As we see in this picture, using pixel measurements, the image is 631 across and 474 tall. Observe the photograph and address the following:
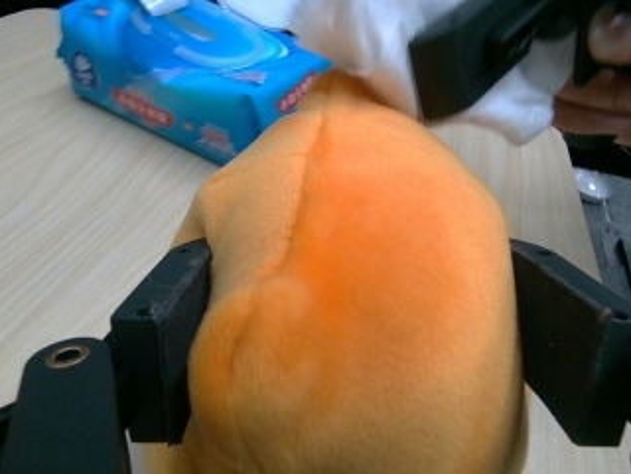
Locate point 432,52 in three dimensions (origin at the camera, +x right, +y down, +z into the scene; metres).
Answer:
(0.029, -0.046, 0.105)

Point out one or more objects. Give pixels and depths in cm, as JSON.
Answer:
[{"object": "orange plush", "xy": [355, 297], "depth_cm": 7.3}]

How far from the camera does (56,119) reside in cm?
33.1

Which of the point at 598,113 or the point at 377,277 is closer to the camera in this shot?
the point at 377,277

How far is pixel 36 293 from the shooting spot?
0.216m

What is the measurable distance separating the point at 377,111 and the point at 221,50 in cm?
24.1

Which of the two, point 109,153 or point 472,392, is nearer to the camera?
point 472,392

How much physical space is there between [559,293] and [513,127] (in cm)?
7.3

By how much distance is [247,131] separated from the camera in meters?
0.272

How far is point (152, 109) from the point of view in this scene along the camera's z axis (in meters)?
0.302

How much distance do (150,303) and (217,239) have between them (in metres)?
0.023

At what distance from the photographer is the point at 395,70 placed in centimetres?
10.9

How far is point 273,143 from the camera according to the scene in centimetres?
9.4

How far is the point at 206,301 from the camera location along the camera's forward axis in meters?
0.085

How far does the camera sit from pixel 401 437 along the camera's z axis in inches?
2.52

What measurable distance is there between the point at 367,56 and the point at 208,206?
56 millimetres

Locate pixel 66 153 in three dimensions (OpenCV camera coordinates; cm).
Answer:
(-17.5, -5.9, 30.1)

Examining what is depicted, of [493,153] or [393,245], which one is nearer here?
[393,245]
